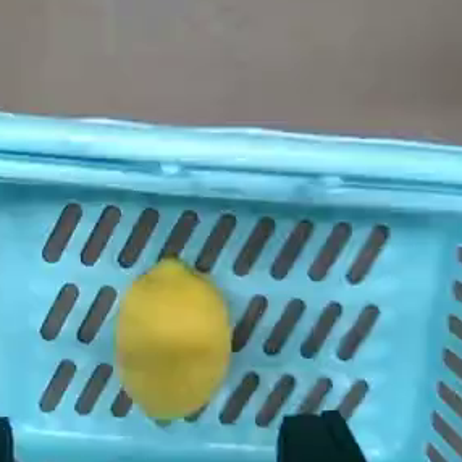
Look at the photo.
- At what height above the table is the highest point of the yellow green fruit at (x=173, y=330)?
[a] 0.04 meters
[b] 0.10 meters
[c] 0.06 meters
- [c] 0.06 meters
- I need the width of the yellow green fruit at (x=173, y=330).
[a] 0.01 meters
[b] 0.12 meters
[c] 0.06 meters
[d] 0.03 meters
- [c] 0.06 meters
